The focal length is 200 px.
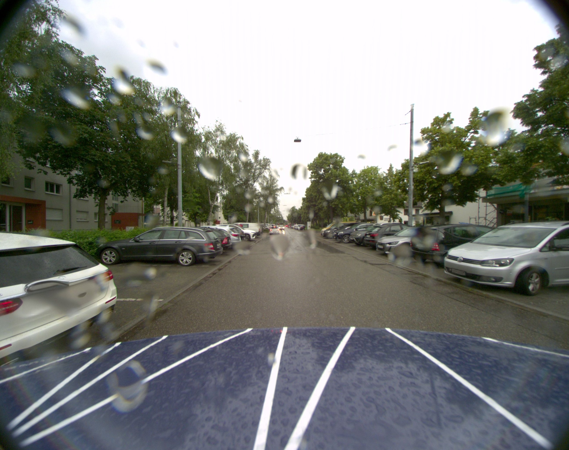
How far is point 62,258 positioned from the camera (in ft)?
8.41

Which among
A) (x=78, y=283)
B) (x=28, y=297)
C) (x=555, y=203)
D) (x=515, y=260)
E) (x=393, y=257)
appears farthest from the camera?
(x=555, y=203)

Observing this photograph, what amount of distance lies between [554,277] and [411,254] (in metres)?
3.85

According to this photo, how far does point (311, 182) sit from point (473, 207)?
2227 centimetres

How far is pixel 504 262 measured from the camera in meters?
4.62

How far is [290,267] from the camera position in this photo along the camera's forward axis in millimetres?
7925

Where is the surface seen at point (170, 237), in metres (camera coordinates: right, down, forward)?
(-4.45, 0.41, 7.73)

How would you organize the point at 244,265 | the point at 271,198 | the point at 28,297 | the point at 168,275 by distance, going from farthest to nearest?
the point at 271,198 → the point at 244,265 → the point at 168,275 → the point at 28,297

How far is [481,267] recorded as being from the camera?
4.76 m

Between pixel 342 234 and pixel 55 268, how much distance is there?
16.6 meters

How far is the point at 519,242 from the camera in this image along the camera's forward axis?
591cm

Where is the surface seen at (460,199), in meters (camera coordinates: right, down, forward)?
(16.99, -2.69, 19.45)

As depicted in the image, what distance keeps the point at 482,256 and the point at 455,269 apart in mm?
672

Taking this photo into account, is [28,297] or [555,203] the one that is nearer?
[28,297]

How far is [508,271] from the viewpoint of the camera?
4.46m

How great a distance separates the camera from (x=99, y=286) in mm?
2784

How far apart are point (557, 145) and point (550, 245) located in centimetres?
872

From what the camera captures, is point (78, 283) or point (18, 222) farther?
point (18, 222)

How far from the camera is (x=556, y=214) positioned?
52.9 feet

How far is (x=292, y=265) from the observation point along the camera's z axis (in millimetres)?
8414

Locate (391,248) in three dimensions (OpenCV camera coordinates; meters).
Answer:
(5.11, 1.03, 9.64)

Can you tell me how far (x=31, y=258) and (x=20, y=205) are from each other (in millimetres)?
21079

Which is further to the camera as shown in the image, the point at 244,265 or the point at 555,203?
the point at 555,203
